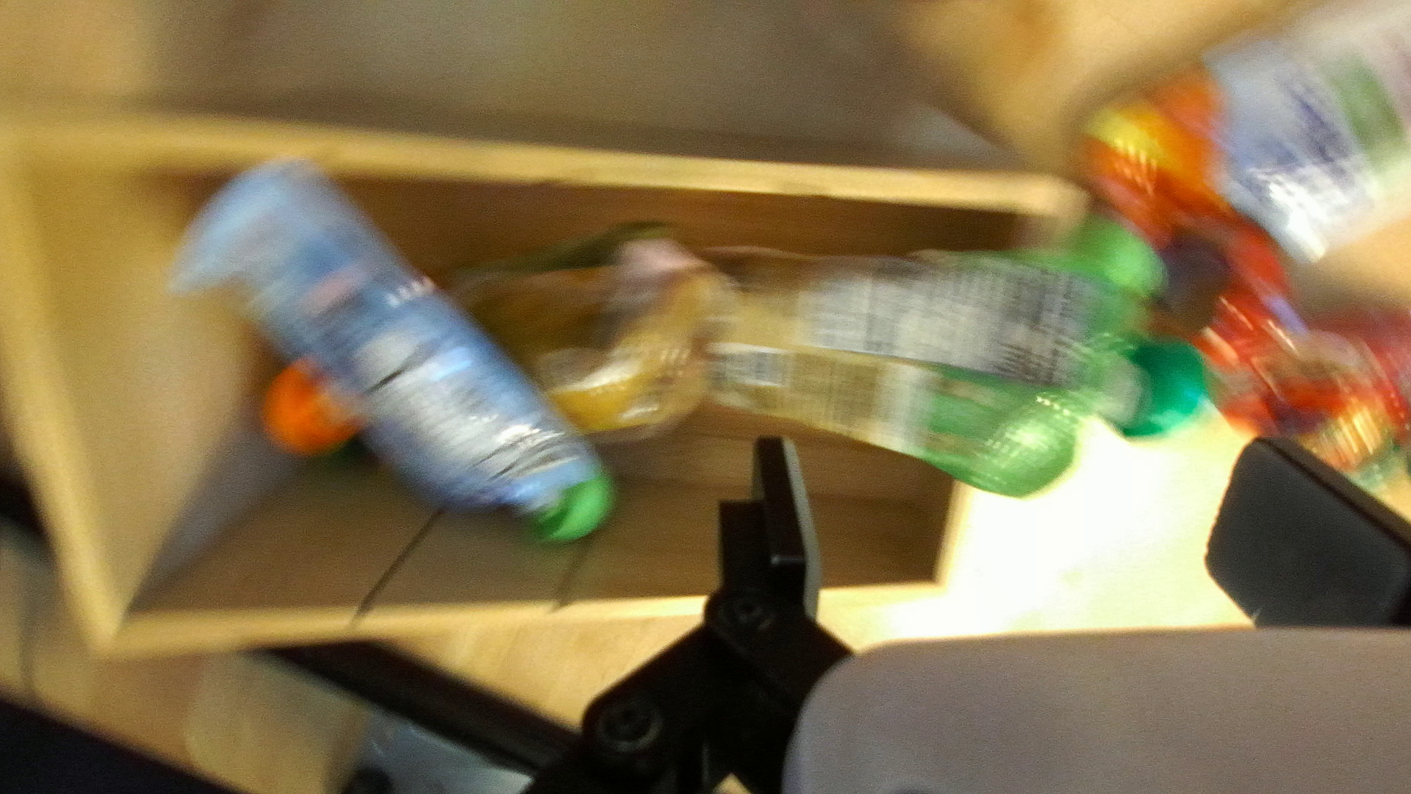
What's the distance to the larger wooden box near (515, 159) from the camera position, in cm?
roughly 19.3cm
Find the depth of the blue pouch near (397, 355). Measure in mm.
roughly 217mm
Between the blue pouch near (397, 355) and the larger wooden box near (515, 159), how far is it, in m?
roughly 0.066m
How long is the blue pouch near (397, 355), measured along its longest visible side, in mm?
roughly 153mm
